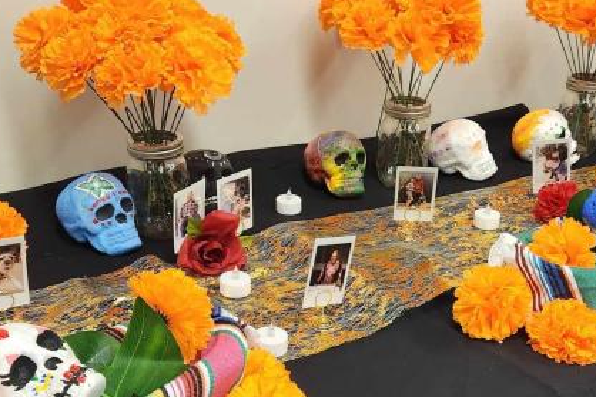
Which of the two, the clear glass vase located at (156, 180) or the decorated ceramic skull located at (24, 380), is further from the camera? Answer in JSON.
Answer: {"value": "clear glass vase"}
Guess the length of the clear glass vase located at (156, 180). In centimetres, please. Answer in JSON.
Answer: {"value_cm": 12.6}
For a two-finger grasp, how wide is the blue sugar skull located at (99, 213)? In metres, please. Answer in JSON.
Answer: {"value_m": 0.086}
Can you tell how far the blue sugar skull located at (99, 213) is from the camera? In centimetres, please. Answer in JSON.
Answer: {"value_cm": 126.6}
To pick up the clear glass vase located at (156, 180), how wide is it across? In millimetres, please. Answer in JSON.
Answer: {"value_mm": 72}
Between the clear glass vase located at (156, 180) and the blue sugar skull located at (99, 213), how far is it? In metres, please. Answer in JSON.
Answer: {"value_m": 0.077}
